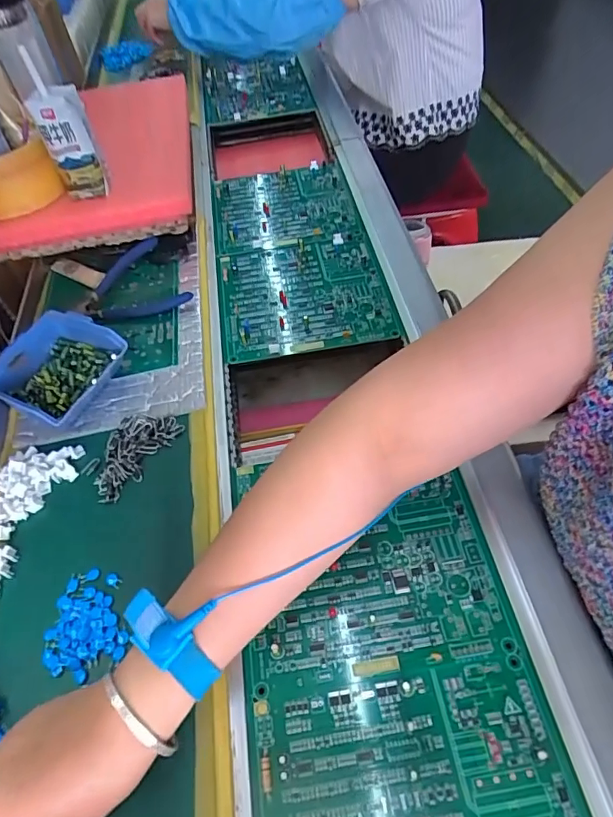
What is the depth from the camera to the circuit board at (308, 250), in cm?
61.5
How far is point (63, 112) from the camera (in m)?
0.518
